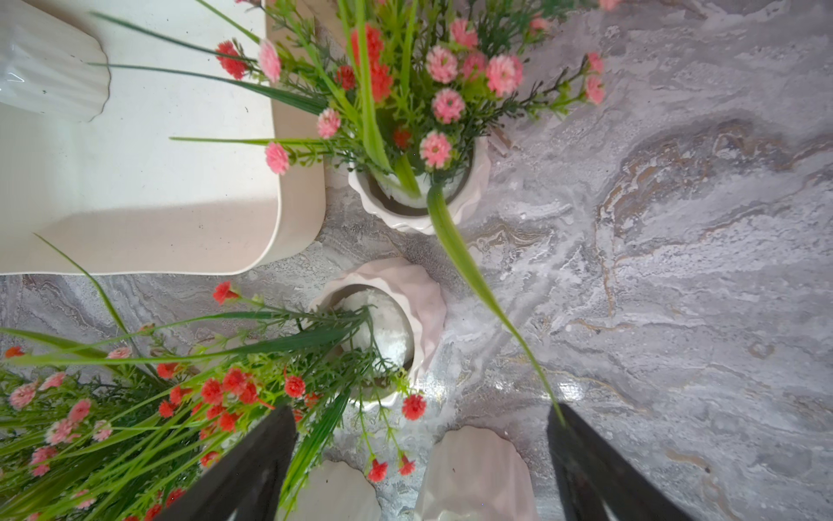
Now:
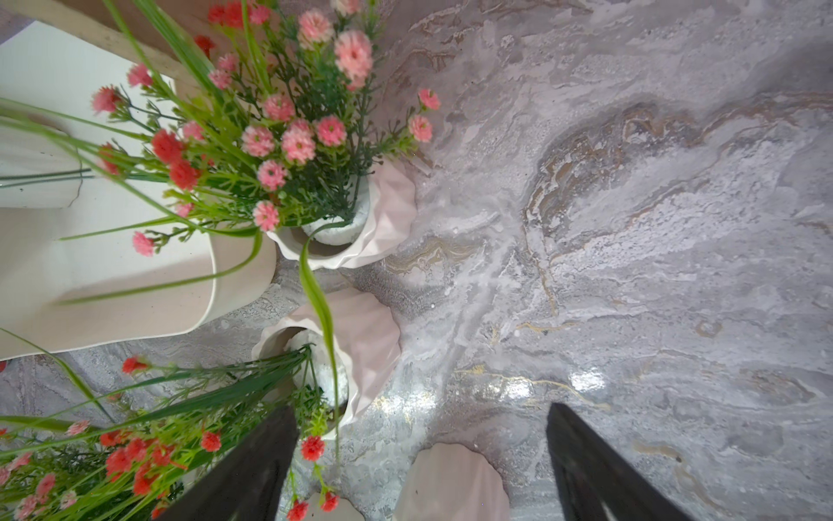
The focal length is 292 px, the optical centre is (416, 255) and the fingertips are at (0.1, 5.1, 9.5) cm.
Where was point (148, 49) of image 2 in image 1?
out of view
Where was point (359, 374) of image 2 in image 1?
[423, 343]
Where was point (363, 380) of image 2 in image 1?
[425, 350]
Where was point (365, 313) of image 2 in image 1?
[422, 284]
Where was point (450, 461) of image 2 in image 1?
[483, 444]
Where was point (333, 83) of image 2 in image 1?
[525, 19]
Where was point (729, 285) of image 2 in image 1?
[789, 311]
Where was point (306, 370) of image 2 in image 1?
[360, 332]
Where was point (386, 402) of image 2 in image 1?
[419, 378]
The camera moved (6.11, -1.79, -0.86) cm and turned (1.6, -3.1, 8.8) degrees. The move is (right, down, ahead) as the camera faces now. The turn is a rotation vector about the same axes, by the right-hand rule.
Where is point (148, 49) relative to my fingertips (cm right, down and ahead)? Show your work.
Same point in image 1: out of view, so can't triangulate
Depth ≈ 13.5 cm
Right of the camera ≈ -12.5 cm
Down from the camera ≈ -8.9 cm
Offset = (right, down, depth) - fingertips = (-12.5, -8.9, 13.5) - (0.1, 5.1, 9.5) = (-12.6, -14.0, 4.0) cm
If I closed now, would that point be between the fingertips? no
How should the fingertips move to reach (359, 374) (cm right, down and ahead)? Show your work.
Same point in image 1: (423, 343)
Lens distortion: small
With the camera's turn undone = (423, 343) rotated by (-1.6, 3.1, -8.8) degrees = (453, 349)
Parallax in x = 453 - 359 = 94 px
Pixels from centre = 453 - 416 = 37 px
Depth = (focal length × move right - pixels from centre × move ahead) / parallax = (292 × 6.11 - 37 × (-0.86)) / 94 = (1784.12 - (-31.82)) / 94 = 1815.94 / 94 = 19.3 cm
Right of the camera ≈ -3.8 cm
Down from the camera ≈ 7.3 cm
Offset = (right, down, depth) - fingertips = (-3.8, 7.3, 19.3) - (0.1, 5.1, 9.5) = (-3.9, 2.2, 9.8) cm
If I closed now, would that point be between the fingertips? no
